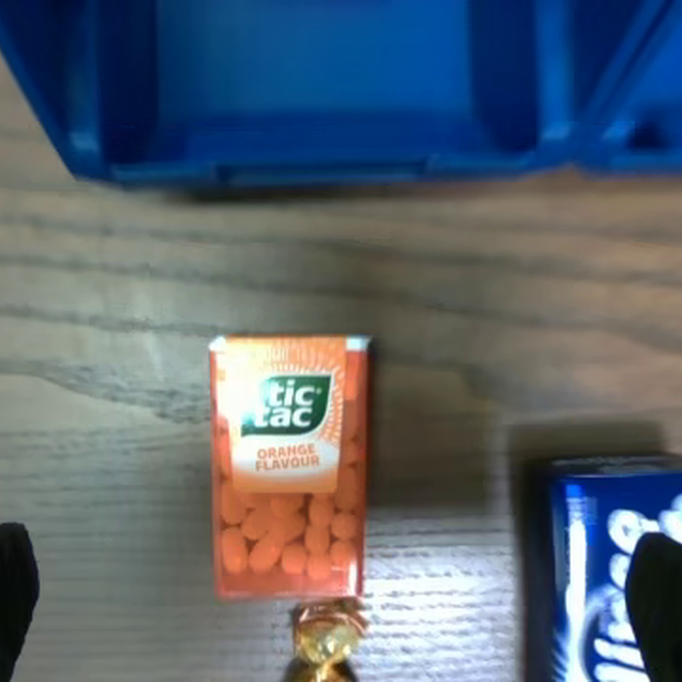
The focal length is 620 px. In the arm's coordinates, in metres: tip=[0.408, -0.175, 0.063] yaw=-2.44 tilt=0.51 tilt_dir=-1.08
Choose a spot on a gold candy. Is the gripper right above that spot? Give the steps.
Gold candy: at (328, 641)
Where the gripper would land: (308, 498)
Error right in the picture ≈ 0.006 m
Error up in the picture ≈ -0.039 m
Picture right, in the arm's axes = (cos(yaw), sin(yaw)) = (cos(-2.44), sin(-2.44)) = (-0.764, -0.645)
Picture up, in the arm's axes = (-sin(yaw), cos(yaw)) = (0.645, -0.764)
Move = error right · picture right + error up · picture up = 0.006 · (-0.764, -0.645) + (-0.039) · (0.645, -0.764) = (-0.030, 0.026) m
New position = tip + move = (0.408, -0.175) + (-0.030, 0.026) = (0.378, -0.149) m
Distance to move = √((-0.030)² + 0.026²) = 0.040 m
Lined up (within 0.02 m)? 0.040 ≥ 0.02, so no
